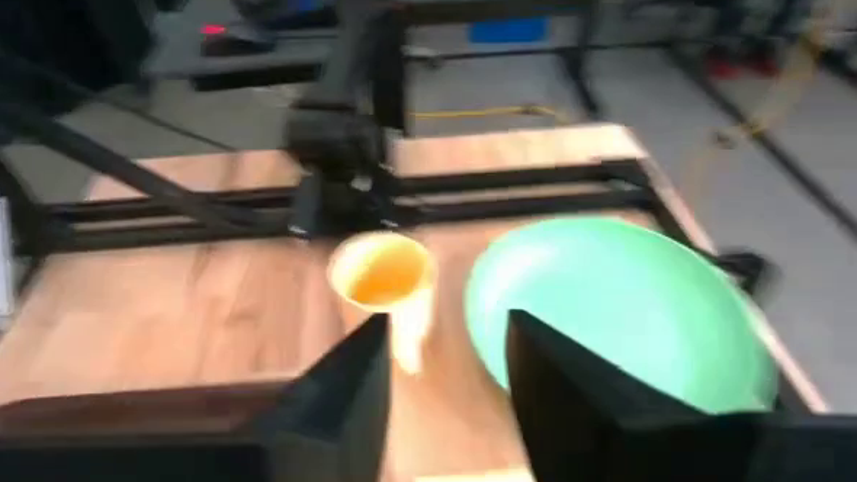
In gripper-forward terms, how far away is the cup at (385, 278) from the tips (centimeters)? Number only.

31.0

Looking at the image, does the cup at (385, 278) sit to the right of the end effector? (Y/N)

N

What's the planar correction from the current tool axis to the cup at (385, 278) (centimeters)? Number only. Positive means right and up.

(-2.6, -12.4)

